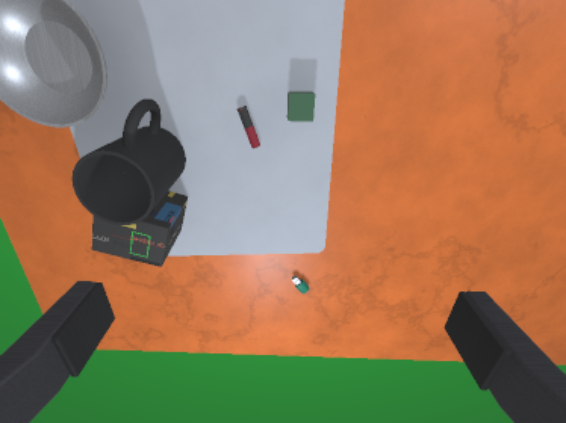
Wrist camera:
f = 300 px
**Question:** How long would a straight line from the mug seen at (123, 182) to the plug seen at (300, 284) be? Roughly is fine.
**Answer:** 26 cm

**Question:** Let me check the distance from the block seen at (300, 106) to the spot at (23, 256). Roughly is fine.
**Answer:** 42 cm

**Question:** depth of the block seen at (300, 106)
Roughly is fine.
**Answer:** 31 cm

**Question:** How far off is the spot at (439, 175) from the battery seen at (248, 127)? Roughly is fine.
**Answer:** 24 cm

**Question:** Let me know how far beyond the bowl seen at (35, 50) the spot at (35, 289) sits along the viewing direction. Roughly is fine.
**Answer:** 13 cm

**Question:** What distance separates the battery seen at (248, 127) from the camera? Roughly is fine.
**Answer:** 33 cm

